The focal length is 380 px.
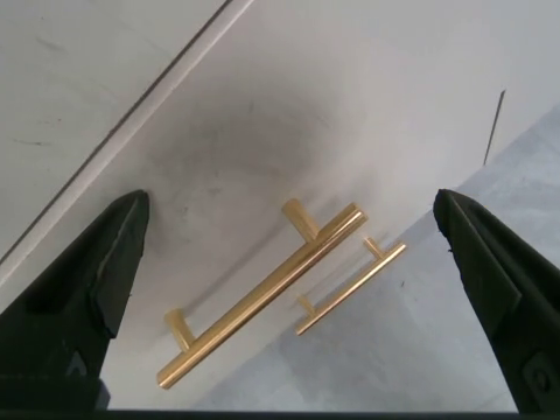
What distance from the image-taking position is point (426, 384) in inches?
20.75

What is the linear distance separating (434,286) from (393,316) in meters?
0.072

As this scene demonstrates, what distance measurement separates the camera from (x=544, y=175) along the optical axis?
50.4 cm

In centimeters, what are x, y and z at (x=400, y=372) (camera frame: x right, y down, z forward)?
(16.9, 22.9, 54.1)

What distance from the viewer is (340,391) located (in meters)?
0.572

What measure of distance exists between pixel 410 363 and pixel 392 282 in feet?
0.368

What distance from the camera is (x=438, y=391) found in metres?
0.521

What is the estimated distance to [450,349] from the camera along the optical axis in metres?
0.521

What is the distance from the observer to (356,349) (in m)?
0.570

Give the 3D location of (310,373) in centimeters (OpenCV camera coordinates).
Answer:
(4.7, 25.5, 59.3)

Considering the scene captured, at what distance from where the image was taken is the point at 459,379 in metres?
0.514

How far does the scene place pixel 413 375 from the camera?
0.535 metres

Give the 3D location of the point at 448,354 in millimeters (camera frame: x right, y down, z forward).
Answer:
(227, 195, 521)

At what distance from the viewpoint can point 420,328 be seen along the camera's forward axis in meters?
0.539
